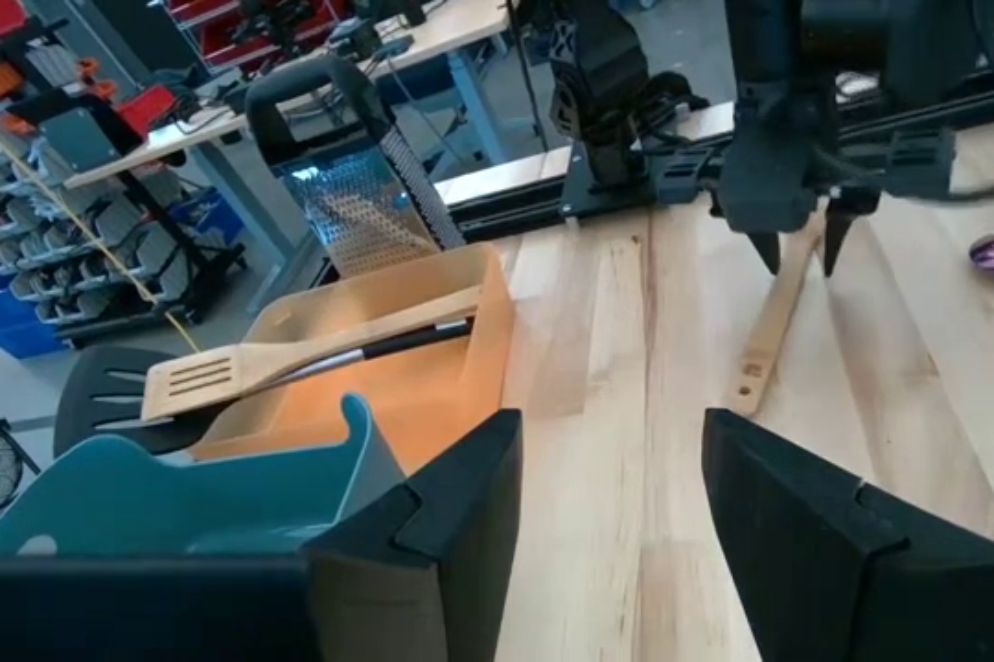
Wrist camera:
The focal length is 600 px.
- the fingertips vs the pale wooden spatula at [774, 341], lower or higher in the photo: lower
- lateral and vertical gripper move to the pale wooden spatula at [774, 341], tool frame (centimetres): right: 14.1, down: 9.3
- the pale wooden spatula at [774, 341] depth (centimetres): 42.6
